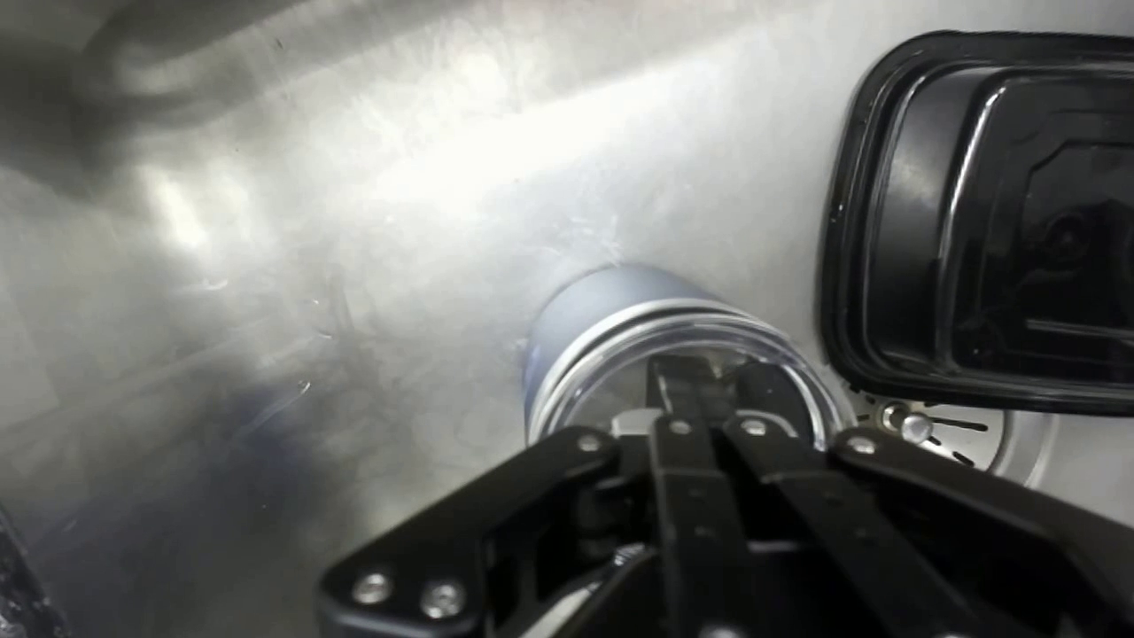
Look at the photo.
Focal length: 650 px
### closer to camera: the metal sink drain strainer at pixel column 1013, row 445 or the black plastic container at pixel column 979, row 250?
The black plastic container.

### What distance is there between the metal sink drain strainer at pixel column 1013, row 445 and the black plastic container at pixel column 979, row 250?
5.1in.

